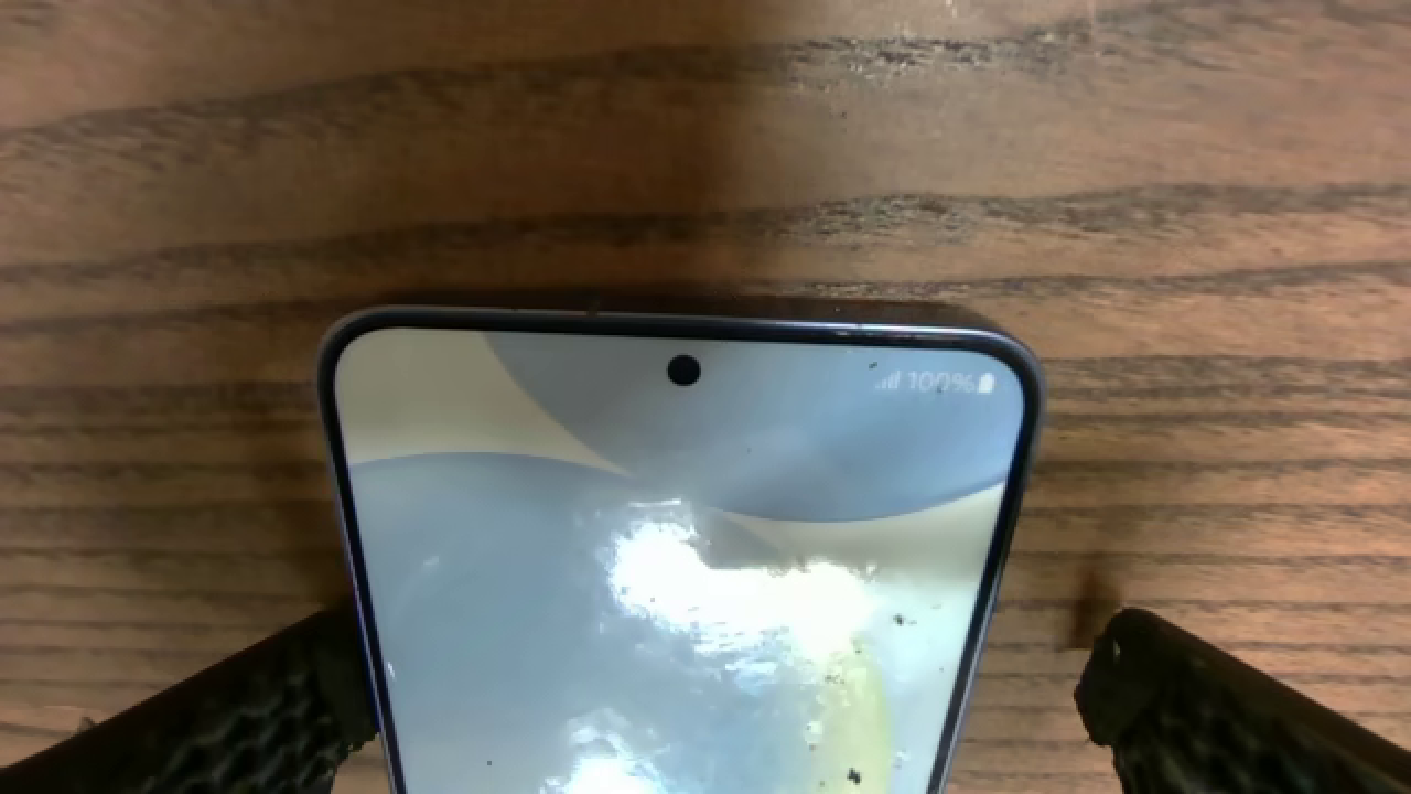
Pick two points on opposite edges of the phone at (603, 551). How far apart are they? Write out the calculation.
Actual size ≈ 7.9 cm
Edge pixels: (347, 551), (1004, 551)
Apparent size = 1004 - 347 = 657 px
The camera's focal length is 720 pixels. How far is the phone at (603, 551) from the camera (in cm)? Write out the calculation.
Depth = focal length × actual size / apparent size = 720 × 7.9 / 657 = 8.7 cm
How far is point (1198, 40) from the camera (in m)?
0.069
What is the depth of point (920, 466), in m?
0.082
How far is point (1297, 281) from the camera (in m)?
0.079
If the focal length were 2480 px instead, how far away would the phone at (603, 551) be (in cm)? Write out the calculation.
Depth = focal length × actual size / apparent size = 2480 × 7.9 / 657 = 29.8 cm
